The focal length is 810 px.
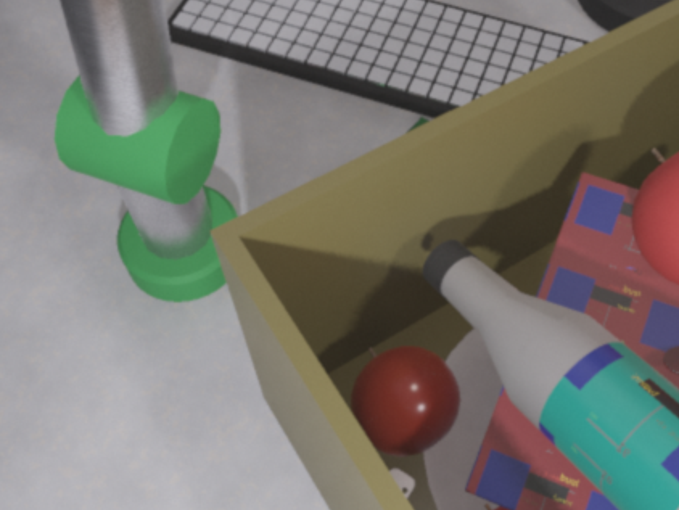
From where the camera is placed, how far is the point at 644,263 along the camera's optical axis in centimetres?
45.0

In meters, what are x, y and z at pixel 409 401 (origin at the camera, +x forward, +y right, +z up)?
(0.475, 0.041, -0.086)

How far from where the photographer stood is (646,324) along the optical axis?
0.438m

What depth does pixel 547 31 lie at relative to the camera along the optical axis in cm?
73.0

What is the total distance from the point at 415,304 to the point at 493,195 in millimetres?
109

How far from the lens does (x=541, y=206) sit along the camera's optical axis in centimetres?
55.9

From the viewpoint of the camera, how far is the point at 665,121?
0.564m

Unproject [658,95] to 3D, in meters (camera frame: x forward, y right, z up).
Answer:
(0.524, 0.213, 0.106)

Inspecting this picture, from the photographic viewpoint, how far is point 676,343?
43.2cm

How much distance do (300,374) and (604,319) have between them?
19.0 centimetres

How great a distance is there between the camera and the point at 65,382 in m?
0.589

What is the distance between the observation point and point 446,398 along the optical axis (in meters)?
0.484

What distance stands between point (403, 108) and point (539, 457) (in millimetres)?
367

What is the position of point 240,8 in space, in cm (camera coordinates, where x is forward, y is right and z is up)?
(75.2, -9.1, 22.8)

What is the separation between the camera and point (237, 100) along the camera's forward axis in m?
0.717
